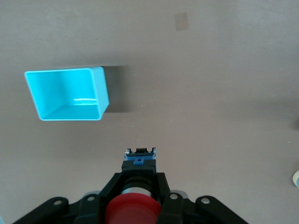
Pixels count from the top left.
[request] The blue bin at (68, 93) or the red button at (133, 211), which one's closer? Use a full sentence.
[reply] Looking at the red button at (133, 211) and the blue bin at (68, 93), the camera sits closer to the red button.
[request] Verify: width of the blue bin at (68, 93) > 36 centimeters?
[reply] No.
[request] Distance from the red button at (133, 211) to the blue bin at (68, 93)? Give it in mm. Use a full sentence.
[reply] Measured in 3D, the distance from the blue bin at (68, 93) to the red button at (133, 211) is 396 millimeters.
